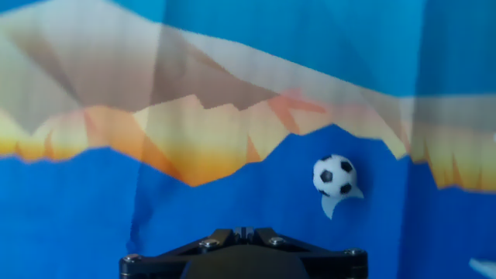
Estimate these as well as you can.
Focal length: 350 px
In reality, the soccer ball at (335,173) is 3.3cm wide.
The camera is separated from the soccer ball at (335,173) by 27.1cm.
